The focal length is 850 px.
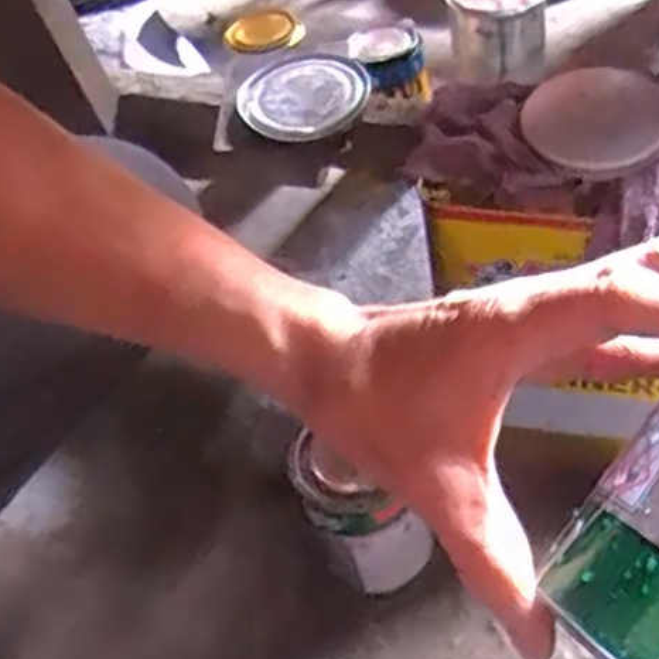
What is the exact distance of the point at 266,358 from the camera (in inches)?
12.59

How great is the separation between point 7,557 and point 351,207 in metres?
0.400

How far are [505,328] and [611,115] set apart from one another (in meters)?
0.216

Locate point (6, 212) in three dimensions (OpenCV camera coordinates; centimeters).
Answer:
(-11.9, -4.5, 34.3)

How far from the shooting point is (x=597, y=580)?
0.241 meters

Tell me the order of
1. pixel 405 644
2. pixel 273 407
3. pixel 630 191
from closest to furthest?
pixel 630 191 → pixel 405 644 → pixel 273 407

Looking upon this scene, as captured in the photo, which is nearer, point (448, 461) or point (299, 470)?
point (448, 461)

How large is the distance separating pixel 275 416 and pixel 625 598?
472 millimetres

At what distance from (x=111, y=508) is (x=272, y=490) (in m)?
0.118

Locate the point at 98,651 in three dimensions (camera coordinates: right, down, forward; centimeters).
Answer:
(-14.5, 20.8, 60.7)

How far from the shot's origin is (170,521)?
656 mm

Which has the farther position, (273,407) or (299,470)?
(273,407)

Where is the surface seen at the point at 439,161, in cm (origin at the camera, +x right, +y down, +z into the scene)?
(6.1, -9.2, 45.5)

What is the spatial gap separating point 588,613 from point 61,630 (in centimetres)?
47.0

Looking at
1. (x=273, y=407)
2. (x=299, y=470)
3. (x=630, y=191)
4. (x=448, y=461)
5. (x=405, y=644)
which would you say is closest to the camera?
(x=448, y=461)

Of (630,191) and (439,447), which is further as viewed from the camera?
(630,191)

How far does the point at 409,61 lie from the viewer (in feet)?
2.412

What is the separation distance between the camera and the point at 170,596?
0.624 metres

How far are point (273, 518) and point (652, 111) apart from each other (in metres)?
0.391

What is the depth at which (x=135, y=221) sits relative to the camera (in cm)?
34.1

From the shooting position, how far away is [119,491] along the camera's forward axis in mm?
673

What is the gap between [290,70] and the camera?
634mm

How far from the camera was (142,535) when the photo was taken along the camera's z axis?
0.654 metres
